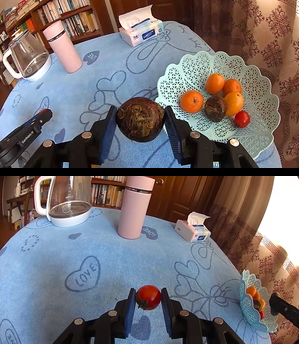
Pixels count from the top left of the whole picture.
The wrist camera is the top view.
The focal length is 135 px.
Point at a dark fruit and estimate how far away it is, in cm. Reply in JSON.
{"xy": [140, 122], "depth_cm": 10.0}
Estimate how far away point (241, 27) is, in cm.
62.2
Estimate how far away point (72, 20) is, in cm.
113.9
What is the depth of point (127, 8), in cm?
117.3
